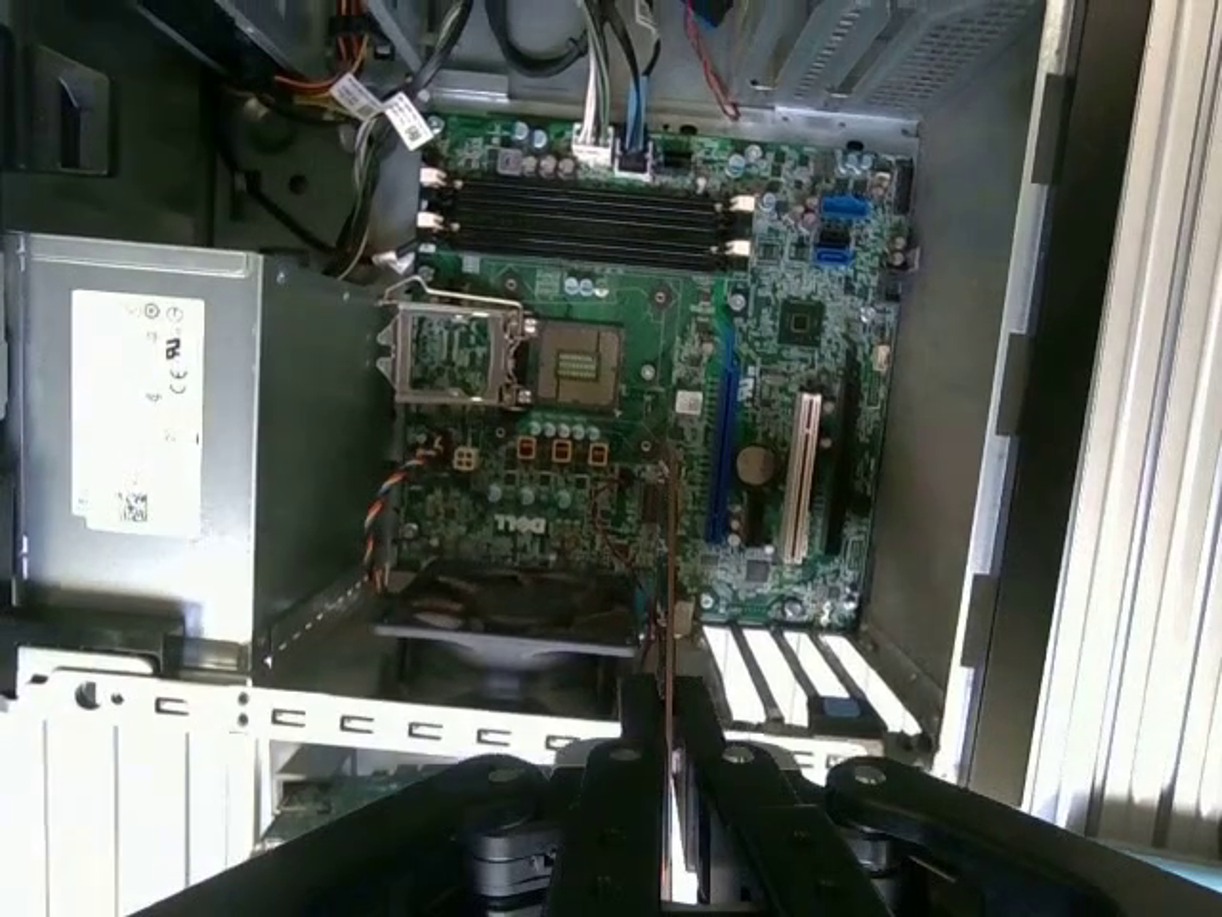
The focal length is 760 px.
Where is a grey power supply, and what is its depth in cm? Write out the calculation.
Pixel: (134, 409)
Endpoints: (172, 618), (204, 251)
Size in pixels = √((204 - 172)² + (618 - 251)²) = 368 px
Physical size ≈ 12.2 cm
Distance = focal length × physical size / size in pixels = 760 × 12.2 / 368 = 25.2 cm
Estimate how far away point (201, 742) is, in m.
0.273
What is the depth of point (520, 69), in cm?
37.1
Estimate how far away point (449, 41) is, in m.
0.332
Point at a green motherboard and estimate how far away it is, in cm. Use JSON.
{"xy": [575, 409], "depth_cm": 38.5}
